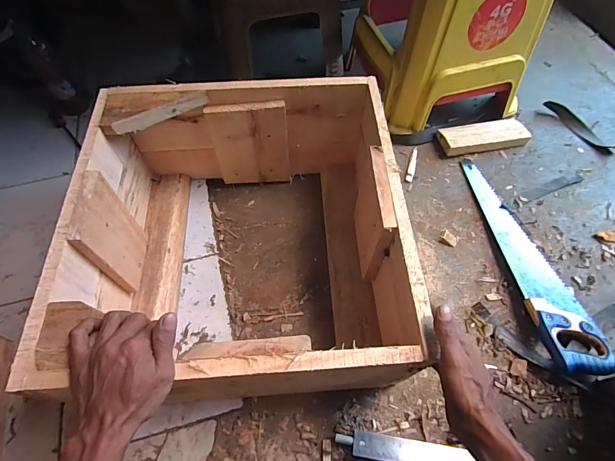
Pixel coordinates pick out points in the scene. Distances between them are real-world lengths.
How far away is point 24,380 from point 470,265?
0.716m

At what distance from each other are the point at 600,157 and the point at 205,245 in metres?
0.917

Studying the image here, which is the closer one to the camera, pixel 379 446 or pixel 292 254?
pixel 379 446

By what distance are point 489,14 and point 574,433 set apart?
2.440 ft

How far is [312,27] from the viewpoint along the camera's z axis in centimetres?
100.5

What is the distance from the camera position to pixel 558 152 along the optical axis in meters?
0.867

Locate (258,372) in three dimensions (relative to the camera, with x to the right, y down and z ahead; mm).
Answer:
(-55, 158, 410)

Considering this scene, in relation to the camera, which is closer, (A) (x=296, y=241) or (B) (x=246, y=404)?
(B) (x=246, y=404)

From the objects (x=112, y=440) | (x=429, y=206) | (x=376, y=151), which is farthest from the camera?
(x=429, y=206)

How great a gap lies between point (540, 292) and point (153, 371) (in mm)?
655

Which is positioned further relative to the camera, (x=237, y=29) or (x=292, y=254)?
(x=237, y=29)

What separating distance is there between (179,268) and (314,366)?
15.96 inches

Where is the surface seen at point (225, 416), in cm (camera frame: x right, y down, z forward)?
(-13.5, 30.6, 60.4)

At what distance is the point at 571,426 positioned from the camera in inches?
23.12

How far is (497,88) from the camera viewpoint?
2.755 feet

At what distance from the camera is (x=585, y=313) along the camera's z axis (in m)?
0.658

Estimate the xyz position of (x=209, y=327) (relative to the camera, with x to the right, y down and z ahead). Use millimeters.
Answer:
(-179, 177, 672)

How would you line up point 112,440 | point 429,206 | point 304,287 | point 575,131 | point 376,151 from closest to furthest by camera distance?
1. point 112,440
2. point 376,151
3. point 304,287
4. point 429,206
5. point 575,131

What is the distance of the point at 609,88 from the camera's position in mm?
958

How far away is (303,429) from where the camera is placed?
1.959ft

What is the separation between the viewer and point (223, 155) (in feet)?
2.489

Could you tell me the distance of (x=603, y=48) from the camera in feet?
3.422

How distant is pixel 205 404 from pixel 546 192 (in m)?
0.812
